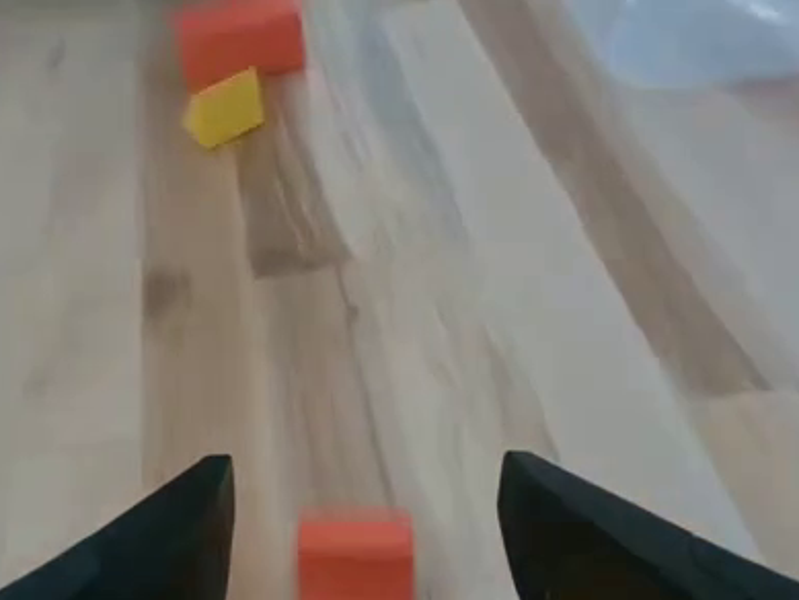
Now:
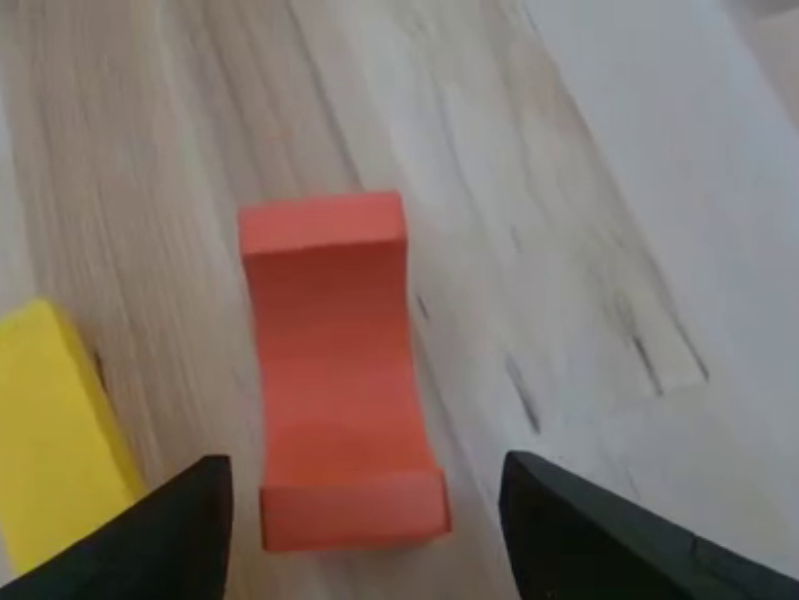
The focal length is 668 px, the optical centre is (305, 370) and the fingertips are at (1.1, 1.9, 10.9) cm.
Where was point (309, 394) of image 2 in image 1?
out of view
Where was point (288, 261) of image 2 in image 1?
[329, 562]
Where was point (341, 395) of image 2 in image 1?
out of view
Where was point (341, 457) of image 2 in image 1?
out of view
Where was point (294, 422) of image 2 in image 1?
out of view
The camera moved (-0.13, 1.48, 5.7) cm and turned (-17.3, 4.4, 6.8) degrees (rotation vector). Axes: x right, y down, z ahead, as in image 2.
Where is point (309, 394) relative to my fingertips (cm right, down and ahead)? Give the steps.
Match in image 1: out of view, so can't triangulate
Depth by eye ≈ 13.1 cm
Right of the camera = (x - centre x) * depth / focal length = (309 - 305) * 13.1 / 668 = 0.1 cm
Down from the camera = (y - centre y) * depth / focal length = (394 - 370) * 13.1 / 668 = 0.5 cm
From the fingertips = (right, down, depth) - fingertips = (0.1, 0.5, 13.1) - (1.1, 1.9, 10.9) = (-1.0, -1.4, 2.2) cm
Between the fingers? no
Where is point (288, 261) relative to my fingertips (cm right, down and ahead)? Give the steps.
Match in image 1: (329, 562)
Lens distortion: small
With the camera's turn undone = (329, 562) rotated by (17.3, -4.4, -6.8) degrees = (287, 355)
Parallax in y = 355 - 261 = 94 px
Pixels from centre = 355 - 370 = -15 px
Depth = (focal length * move down - pixels from centre * move ahead) / parallax = (668 * 1.48 - (-15) * 5.7) / 94 = (988.64 - (-85.5)) / 94 = 1074.14 / 94 = 11.4 cm
Right of the camera = (x - centre x) * depth / focal length = (288 - 305) * 11.4 / 668 = -0.3 cm
Down from the camera = (y - centre y) * depth / focal length = (261 - 370) * 11.4 / 668 = -1.9 cm
From the fingertips = (right, down, depth) - fingertips = (-0.3, -1.9, 11.4) - (1.1, 1.9, 10.9) = (-1.4, -3.8, 0.5) cm
Between the fingers? no
